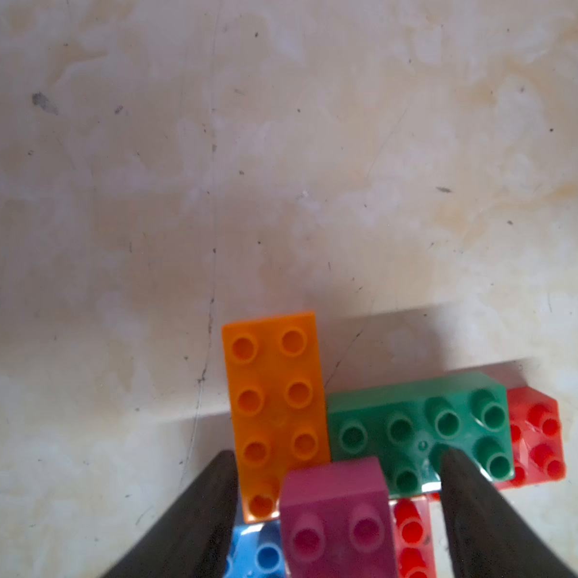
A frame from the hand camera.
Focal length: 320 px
> How far does the pink square at <336, 520> lie from the point of view of this shot (inches)? Round it. Leave out the unit.
3
